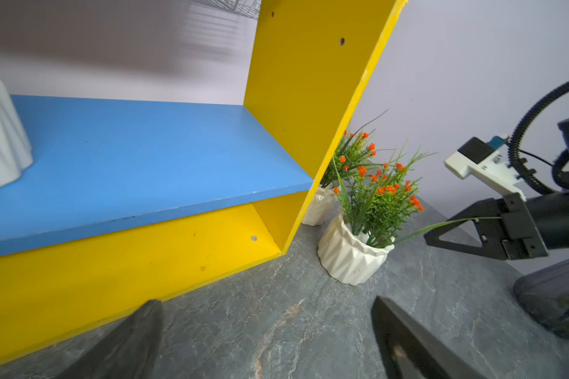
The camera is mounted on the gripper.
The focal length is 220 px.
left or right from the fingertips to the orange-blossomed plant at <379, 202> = right
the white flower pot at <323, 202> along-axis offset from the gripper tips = 26.6 cm
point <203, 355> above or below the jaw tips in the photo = below
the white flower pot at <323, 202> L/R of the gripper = right
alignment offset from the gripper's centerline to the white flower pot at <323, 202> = 10.7 cm right; 10.1 cm down
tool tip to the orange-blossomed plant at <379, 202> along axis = 18.2 cm
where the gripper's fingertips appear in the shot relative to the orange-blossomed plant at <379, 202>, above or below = below
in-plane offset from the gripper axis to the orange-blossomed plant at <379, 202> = 15.3 cm right; 5.3 cm down
